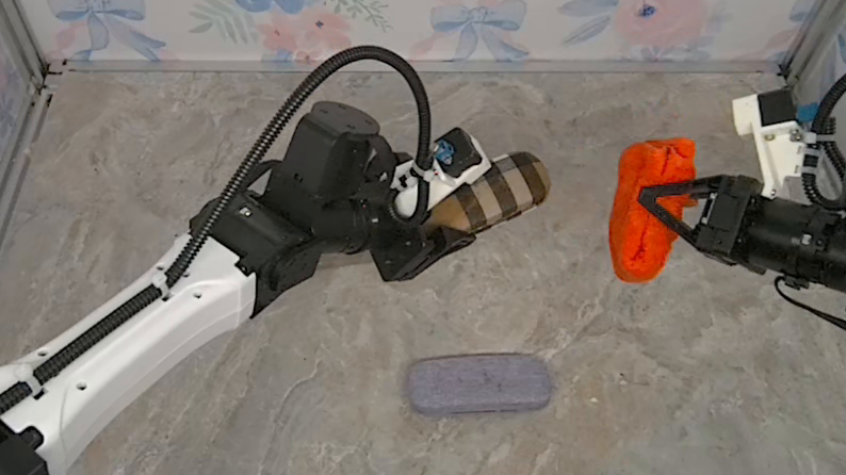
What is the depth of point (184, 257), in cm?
52.5
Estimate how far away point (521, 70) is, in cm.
124.8
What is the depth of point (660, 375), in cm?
92.7
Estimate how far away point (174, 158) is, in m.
1.123
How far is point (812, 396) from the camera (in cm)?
91.1
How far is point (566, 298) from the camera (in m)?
0.991
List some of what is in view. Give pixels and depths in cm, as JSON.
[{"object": "purple fabric eyeglass case", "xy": [435, 383], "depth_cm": 88.5}]
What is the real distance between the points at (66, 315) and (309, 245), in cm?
51.5
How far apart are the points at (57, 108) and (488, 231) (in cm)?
74.2
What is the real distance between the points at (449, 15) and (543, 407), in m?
0.588
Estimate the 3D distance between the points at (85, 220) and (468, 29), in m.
0.623
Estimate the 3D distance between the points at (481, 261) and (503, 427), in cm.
21.5
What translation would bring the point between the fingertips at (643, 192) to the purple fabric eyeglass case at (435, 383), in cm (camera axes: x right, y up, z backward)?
-16.8, -22.3, -18.3
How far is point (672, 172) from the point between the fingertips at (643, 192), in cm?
3.3
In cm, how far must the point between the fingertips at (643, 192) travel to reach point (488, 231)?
14.7
